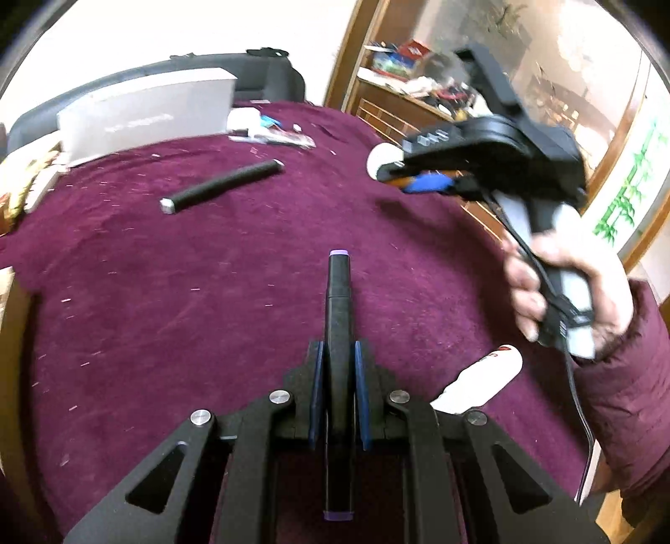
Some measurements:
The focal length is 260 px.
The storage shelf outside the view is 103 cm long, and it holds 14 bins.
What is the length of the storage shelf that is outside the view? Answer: 103 cm
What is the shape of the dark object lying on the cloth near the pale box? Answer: A long, thin cylinder
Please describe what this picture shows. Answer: A black gripper holds a dark, pen-like stick above a table covered in purple-maroon cloth, while a person's hand on the right holds another black device, with a pale box and other items on the table.
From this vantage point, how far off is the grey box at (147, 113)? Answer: 22.5 cm
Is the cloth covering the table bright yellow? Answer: No, it is a dark purple-maroon.
